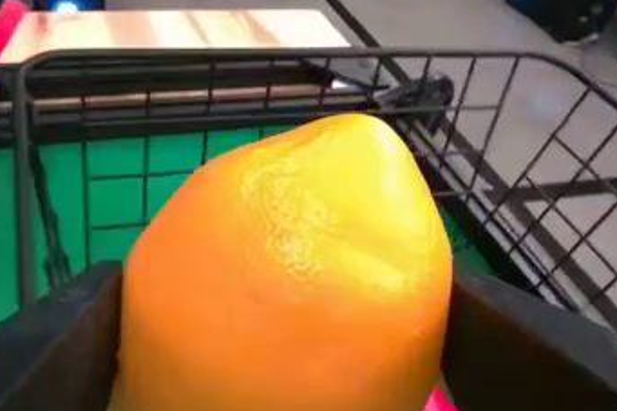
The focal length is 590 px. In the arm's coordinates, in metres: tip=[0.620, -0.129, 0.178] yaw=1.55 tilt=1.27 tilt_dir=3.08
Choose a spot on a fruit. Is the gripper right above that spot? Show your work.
Fruit: pixel (286, 319)
Going straight down, the gripper lands at: (291, 296)
Gap right in the picture ≈ -0.006 m
Gap up in the picture ≈ -0.018 m
Picture right, in the arm's axes = (cos(yaw), sin(yaw)) = (cos(1.55), sin(1.55)) = (0.021, 1.000)
Picture up, in the arm's axes = (-sin(yaw), cos(yaw)) = (-1.000, 0.021)
Move = gap right × picture right + gap up × picture up = -0.006 × (0.021, 1.000) + (-0.018) × (-1.000, 0.021) = (0.018, -0.006) m
Target = tip + move = (0.620, -0.129) + (0.018, -0.006) = (0.638, -0.135) m
Length of the move = √(0.018² + (-0.006)²) = 0.019 m
Lined up (within 0.02 m)? 0.019 < 0.02, so yes
